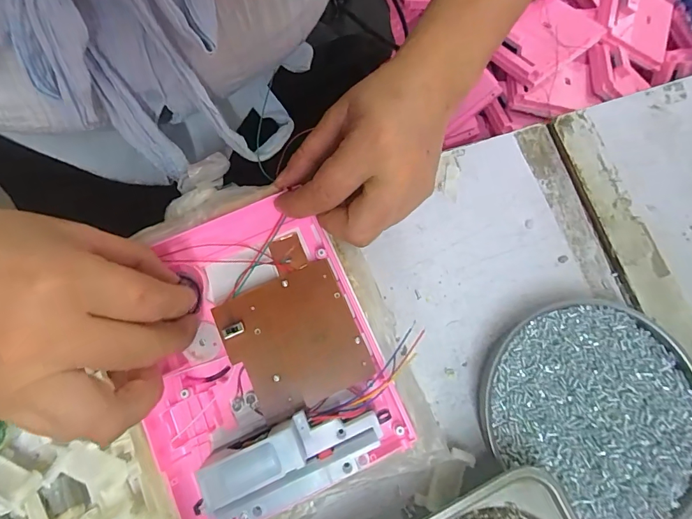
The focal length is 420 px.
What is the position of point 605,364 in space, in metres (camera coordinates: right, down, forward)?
(0.164, 0.065, 0.280)

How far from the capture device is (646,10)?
2.568ft

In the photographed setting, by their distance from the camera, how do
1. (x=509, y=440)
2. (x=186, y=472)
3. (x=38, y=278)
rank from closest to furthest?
(x=38, y=278)
(x=186, y=472)
(x=509, y=440)

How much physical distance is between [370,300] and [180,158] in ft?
0.526

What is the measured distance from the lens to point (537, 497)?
0.802 ft

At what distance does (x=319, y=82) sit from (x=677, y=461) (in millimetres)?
391

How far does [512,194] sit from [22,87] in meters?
0.307

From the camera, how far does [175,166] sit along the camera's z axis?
288 mm

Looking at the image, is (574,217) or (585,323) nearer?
(585,323)

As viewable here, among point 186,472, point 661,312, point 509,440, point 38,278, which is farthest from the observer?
point 661,312

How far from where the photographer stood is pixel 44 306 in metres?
0.157

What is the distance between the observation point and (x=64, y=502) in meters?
0.252

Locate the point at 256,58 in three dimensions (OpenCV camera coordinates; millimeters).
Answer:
(-54, -120, 242)

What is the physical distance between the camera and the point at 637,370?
28.0 cm

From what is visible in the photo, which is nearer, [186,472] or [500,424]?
[186,472]

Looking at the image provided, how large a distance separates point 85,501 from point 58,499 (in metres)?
0.015

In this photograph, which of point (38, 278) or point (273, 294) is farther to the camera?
point (273, 294)

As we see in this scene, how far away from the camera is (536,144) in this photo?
12.62 inches

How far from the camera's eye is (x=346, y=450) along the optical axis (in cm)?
22.9

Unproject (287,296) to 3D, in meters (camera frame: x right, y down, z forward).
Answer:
(-0.035, 0.021, 0.252)

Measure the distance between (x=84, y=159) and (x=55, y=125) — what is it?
0.076 meters

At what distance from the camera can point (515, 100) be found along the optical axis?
708 mm

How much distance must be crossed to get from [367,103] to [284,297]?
122 mm
